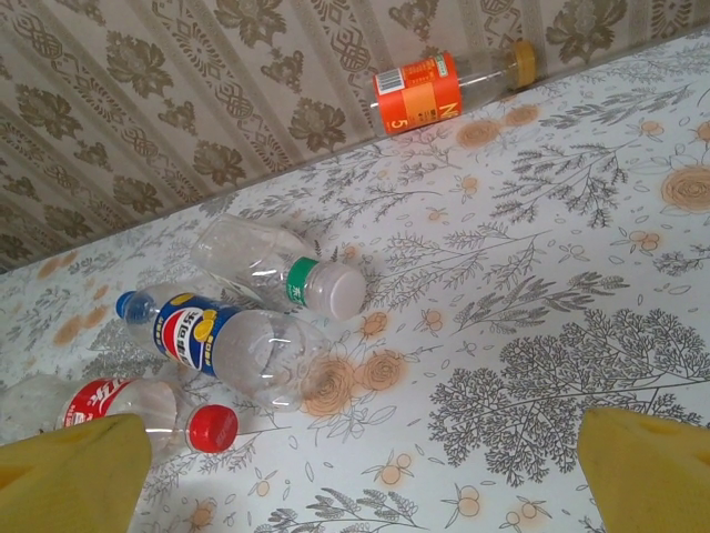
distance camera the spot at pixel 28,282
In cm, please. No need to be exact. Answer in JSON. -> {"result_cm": 62}
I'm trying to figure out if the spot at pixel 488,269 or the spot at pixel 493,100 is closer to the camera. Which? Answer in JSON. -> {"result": "spot at pixel 488,269"}
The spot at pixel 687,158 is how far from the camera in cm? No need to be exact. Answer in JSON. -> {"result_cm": 30}
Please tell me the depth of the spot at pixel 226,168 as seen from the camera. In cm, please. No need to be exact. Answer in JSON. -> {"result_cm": 55}
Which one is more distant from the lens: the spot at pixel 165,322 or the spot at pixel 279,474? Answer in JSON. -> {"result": "spot at pixel 165,322"}
